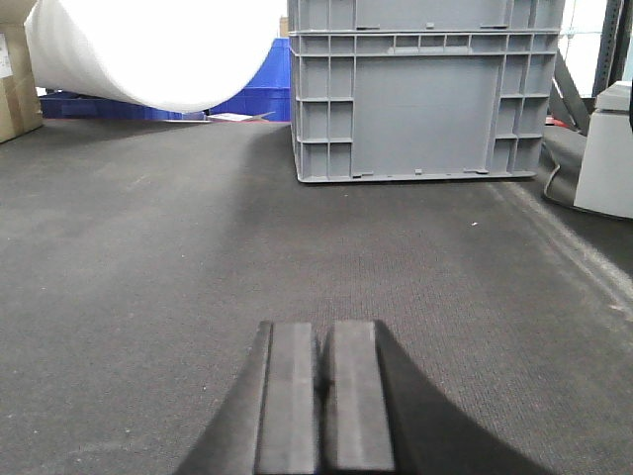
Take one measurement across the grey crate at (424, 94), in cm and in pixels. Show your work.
True span ≈ 21.7 cm
Edges: (424, 34), (426, 178)
Span in the image = sqrt((426 - 424)^2 + (178 - 34)^2) = 144 px
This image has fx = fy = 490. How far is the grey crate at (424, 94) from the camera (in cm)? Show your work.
Depth = focal length * true span / span in the image = 490 * 21.7 / 144 = 73.8 cm
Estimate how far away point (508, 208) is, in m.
0.680
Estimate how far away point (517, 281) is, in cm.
48.6
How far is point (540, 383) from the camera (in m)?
0.346
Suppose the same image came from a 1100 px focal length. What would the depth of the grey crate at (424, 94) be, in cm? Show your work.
Depth = focal length * true span / span in the image = 1100 * 21.7 / 144 = 165.8 cm
